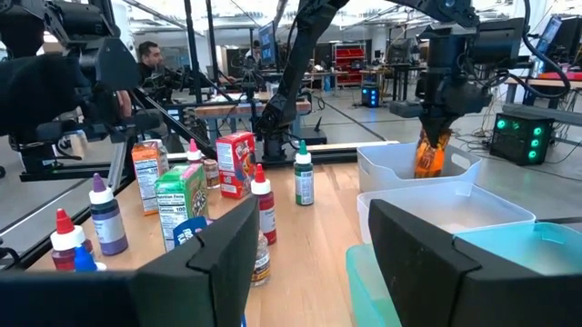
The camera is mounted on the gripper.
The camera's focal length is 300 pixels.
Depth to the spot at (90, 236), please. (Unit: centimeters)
47.9 cm
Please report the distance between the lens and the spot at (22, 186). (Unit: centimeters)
284.0 cm
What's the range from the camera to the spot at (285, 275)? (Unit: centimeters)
37.2 cm
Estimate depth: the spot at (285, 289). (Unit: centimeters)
35.0 cm
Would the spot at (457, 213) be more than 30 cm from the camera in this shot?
Yes
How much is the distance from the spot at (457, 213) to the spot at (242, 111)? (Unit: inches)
65.6 in
